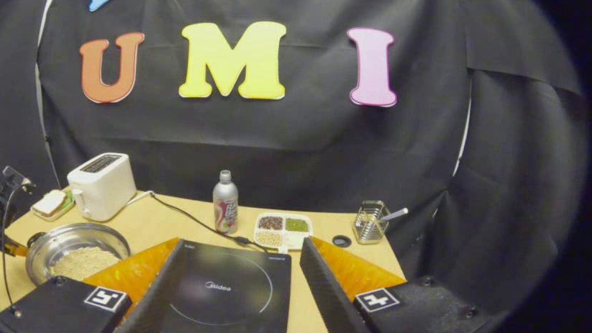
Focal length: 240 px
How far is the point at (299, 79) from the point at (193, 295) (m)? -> about 0.711 m
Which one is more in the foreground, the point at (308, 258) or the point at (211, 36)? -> the point at (308, 258)
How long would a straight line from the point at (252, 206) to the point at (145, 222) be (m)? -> about 0.395 m
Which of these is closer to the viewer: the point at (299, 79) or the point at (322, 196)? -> the point at (299, 79)
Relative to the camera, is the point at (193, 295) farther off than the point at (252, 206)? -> no
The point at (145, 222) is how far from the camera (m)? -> about 0.553 m
